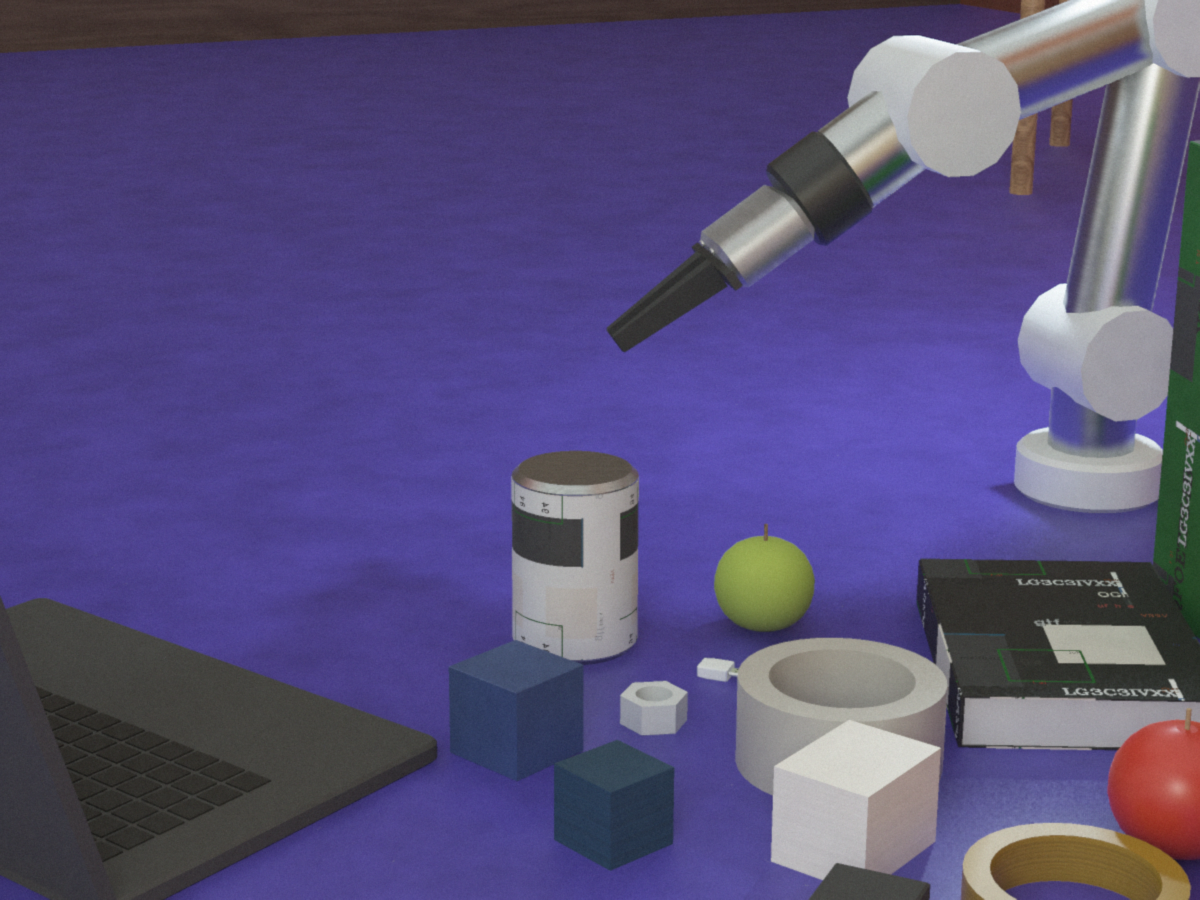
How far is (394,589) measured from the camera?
1365mm

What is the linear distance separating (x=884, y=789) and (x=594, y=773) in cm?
13.7

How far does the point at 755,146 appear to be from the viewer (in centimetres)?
298.3

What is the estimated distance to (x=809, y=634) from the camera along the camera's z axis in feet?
4.25

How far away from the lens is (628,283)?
2183 millimetres

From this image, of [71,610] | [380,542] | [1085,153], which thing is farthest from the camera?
[1085,153]

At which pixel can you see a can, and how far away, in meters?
(575, 554), 1.226 meters

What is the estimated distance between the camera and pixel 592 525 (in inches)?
48.10

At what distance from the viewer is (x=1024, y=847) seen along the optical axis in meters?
1.00

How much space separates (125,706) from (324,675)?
0.12 meters

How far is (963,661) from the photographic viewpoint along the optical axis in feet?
3.88

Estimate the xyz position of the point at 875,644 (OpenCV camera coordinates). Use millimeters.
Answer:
(148, 105, 1158)

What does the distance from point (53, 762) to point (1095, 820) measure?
50.4 centimetres

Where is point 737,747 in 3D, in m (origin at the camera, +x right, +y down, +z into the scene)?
(0.072, 0.155, 1.121)

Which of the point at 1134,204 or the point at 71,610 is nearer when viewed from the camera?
the point at 71,610

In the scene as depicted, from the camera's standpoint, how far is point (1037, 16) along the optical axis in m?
1.41

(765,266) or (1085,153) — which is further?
(1085,153)

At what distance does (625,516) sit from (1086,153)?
6.163 ft
